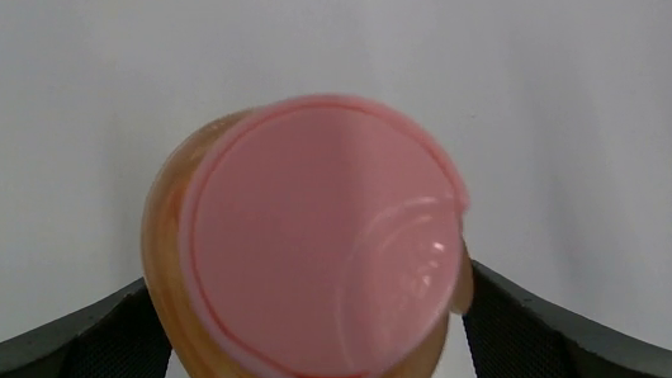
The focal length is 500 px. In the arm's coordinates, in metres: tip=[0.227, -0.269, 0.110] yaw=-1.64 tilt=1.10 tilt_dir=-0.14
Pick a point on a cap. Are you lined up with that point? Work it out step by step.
Cap: at (322, 211)
Spot straight below the gripper: (318, 274)
Offset right in the image: about -0.006 m
Offset up in the image: about 0.006 m
Image right, in the arm's axes = (cos(yaw), sin(yaw)) = (cos(-1.64), sin(-1.64)) = (-0.069, -0.998)
Image up, in the arm's axes = (-sin(yaw), cos(yaw)) = (0.998, -0.069)
Move = offset right * image right + offset up * image up = -0.006 * (-0.069, -0.998) + 0.006 * (0.998, -0.069) = (0.006, 0.006) m
Target = tip + move = (0.227, -0.269) + (0.006, 0.006) = (0.233, -0.263) m
Distance to move = sqrt(0.006^2 + 0.006^2) = 0.008 m
Lined up (within 0.02 m)? 0.008 < 0.02, so yes
